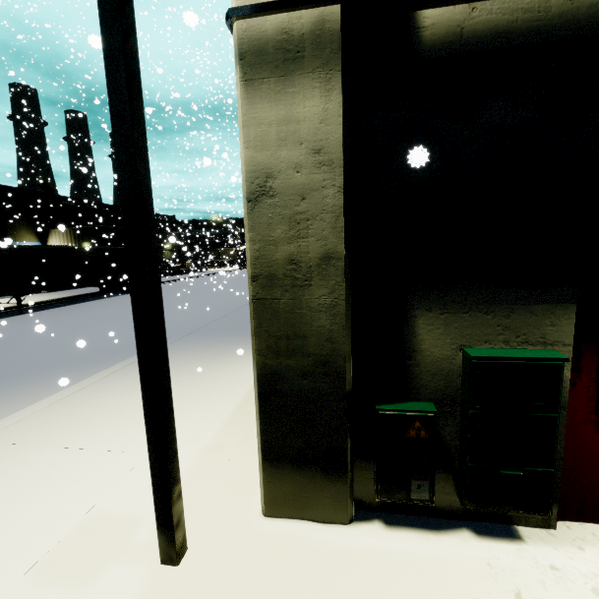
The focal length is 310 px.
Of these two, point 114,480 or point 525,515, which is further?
point 114,480

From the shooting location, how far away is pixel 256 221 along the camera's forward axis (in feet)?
9.70

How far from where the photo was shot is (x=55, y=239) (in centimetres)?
3730

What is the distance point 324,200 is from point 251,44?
1.47m

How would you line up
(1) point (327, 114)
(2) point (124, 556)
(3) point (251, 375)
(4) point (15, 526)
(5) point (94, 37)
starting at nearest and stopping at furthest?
(1) point (327, 114) → (2) point (124, 556) → (4) point (15, 526) → (5) point (94, 37) → (3) point (251, 375)

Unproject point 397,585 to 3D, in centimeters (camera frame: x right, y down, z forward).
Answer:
(84, 243, 269)

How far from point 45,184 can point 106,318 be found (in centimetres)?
6634

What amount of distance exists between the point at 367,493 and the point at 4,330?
59.1ft

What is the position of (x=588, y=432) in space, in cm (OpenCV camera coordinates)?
(282, 129, 303)

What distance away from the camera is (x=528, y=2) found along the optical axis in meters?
2.50

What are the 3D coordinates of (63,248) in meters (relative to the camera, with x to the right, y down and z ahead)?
(-15.80, -3.46, 21.37)

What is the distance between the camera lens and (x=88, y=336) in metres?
12.9

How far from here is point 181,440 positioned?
16.3ft

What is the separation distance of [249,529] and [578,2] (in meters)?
5.55

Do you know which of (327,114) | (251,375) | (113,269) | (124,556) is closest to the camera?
(327,114)

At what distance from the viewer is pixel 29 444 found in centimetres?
504

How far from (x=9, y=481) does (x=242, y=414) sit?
10.3 feet

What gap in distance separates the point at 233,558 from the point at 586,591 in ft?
9.87

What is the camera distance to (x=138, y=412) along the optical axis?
589 cm

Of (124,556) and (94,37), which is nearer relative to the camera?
(124,556)

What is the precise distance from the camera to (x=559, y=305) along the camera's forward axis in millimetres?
2803

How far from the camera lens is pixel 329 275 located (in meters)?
2.91
